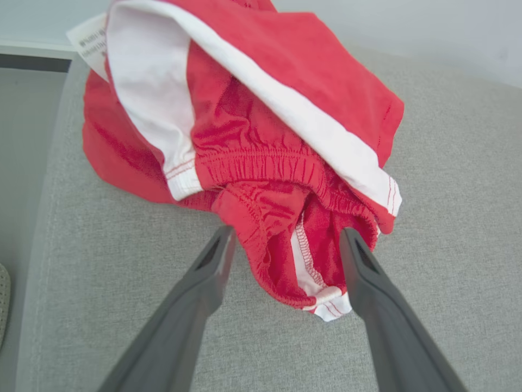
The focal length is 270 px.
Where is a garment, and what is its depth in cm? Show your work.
Pixel: (243, 120)
Edge pixels: (106, 26), (392, 224)
Span in the image = sqrt((392 - 106)^2 + (224 - 26)^2) = 348 px
True span: about 14.7 cm
Distance from the camera = focal length * true span / span in the image = 270 * 14.7 / 348 = 11.4 cm
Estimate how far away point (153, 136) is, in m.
0.11
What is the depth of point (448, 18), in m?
0.49
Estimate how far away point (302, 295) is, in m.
0.13
